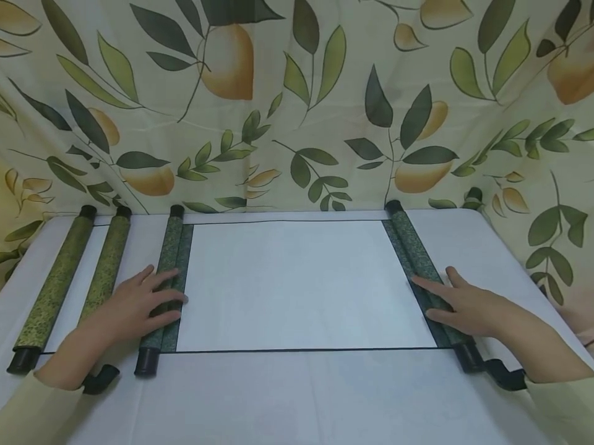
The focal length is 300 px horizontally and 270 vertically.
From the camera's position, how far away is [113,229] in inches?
22.31

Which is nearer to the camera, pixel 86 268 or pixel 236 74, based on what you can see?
pixel 236 74

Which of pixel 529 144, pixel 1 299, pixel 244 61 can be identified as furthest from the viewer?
pixel 529 144

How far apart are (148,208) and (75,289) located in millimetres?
237

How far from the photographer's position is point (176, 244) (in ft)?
1.892

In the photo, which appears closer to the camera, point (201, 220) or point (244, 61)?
point (244, 61)

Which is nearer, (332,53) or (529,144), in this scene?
(332,53)

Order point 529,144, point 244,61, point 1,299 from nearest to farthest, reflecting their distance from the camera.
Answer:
1. point 244,61
2. point 1,299
3. point 529,144

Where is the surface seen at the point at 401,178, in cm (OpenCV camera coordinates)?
(21.0, -10.1, 64.9)

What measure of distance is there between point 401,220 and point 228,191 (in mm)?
373

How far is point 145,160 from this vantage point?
529 millimetres

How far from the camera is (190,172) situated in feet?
1.874

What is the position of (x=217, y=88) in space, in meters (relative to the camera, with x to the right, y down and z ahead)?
(-0.123, -0.231, 0.446)

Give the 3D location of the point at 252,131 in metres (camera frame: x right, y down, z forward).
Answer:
(-0.075, -0.169, 0.488)

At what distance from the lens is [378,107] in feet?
1.662

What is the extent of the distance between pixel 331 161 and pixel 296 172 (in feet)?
0.229

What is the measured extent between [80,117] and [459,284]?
70.1cm

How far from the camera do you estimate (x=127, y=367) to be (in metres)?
0.413

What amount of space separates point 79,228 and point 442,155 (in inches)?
29.50

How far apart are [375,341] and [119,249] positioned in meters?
0.508

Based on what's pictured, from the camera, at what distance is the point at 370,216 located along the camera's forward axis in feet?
2.342

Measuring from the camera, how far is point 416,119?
539 mm

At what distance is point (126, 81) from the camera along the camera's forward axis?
40.5cm
